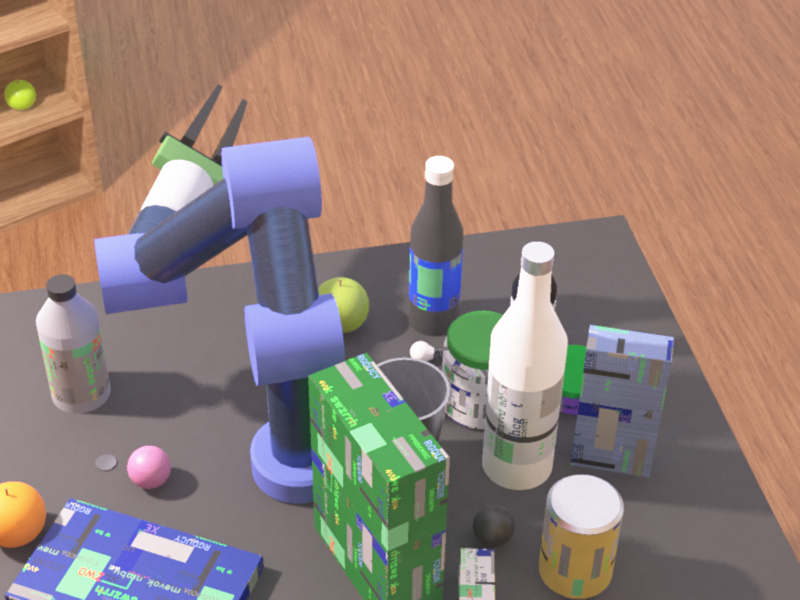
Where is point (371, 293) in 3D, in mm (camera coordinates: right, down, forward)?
(-35, -8, 1810)

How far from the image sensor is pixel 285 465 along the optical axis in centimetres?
155.9

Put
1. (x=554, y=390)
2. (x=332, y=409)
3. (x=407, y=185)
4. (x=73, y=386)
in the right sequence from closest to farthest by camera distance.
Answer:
(x=332, y=409) < (x=554, y=390) < (x=73, y=386) < (x=407, y=185)

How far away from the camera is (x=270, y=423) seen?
1.54 metres

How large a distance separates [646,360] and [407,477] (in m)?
0.32

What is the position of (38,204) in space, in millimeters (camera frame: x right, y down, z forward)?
(-741, -196, 3053)

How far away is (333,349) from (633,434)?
34.3 centimetres

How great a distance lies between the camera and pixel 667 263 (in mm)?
2967

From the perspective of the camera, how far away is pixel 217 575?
1.47 m

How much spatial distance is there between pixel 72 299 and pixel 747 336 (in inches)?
62.78

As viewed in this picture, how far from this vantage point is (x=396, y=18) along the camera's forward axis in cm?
362.4

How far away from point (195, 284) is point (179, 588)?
47.0cm

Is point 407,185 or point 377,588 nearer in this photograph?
point 377,588

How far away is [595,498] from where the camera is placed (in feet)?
4.71

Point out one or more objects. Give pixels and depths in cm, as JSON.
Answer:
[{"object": "bottle", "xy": [525, 380], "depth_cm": 147.2}]

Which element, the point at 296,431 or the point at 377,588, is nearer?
the point at 377,588

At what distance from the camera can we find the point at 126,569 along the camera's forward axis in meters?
1.48

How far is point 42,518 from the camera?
150.5 centimetres
